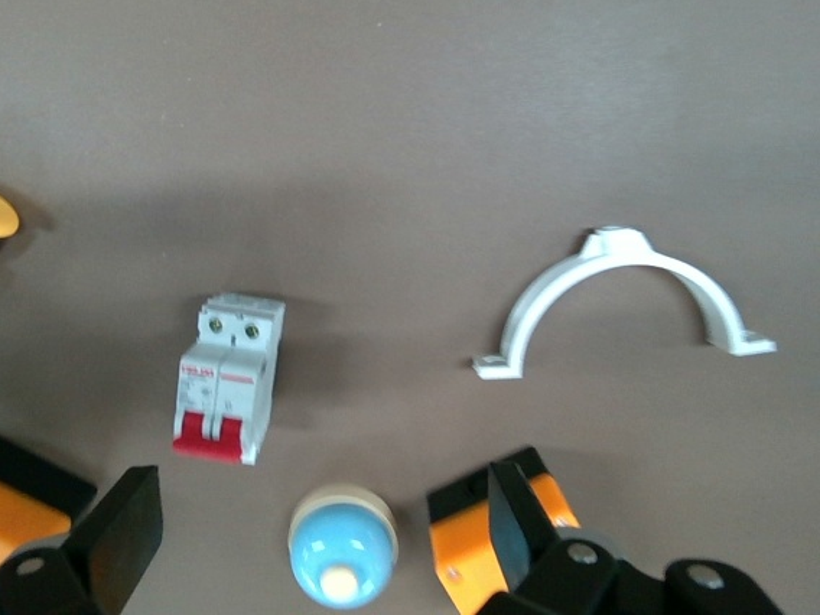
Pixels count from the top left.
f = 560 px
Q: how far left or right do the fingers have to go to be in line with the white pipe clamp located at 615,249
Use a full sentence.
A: Taken left-right from the claw, the white pipe clamp located at 615,249 is located 13.9 centimeters right.
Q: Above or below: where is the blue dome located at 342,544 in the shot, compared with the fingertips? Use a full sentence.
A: The blue dome located at 342,544 appears below the fingertips in the shot.
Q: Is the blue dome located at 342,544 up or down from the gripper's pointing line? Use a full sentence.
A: To aim directly at the blue dome located at 342,544, the end effector must shift, in its own frame, down.
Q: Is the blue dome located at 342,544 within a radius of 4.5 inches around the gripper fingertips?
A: no
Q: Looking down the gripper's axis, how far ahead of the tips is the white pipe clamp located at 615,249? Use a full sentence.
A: Along the tool axis, the white pipe clamp located at 615,249 sits beyond the tool tip by 12.1 centimeters.
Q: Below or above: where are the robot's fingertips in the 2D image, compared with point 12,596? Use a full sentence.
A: In the 2D image, the robot's fingertips are above point 12,596.
